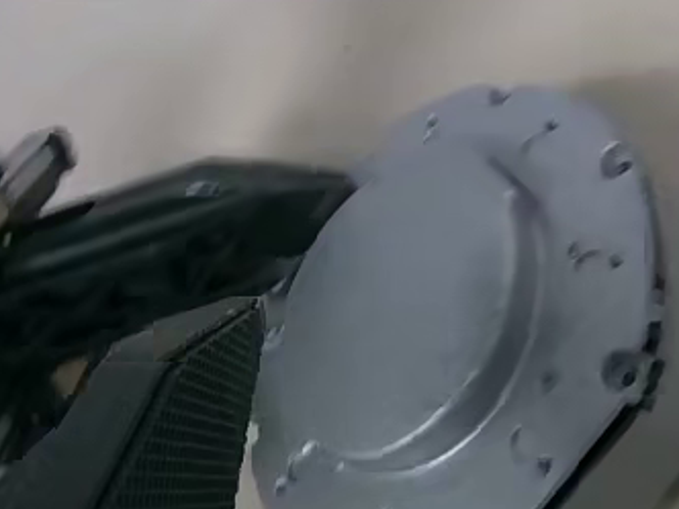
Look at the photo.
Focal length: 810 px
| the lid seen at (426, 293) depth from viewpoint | 132 mm. |
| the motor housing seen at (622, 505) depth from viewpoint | 119 mm. |
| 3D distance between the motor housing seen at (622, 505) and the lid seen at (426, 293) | 45 mm. |
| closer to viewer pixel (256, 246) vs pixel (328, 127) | Pixel (256, 246). |
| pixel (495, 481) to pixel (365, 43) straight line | 156 mm. |
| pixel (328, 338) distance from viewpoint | 145 mm. |
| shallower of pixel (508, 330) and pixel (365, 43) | Pixel (508, 330). |
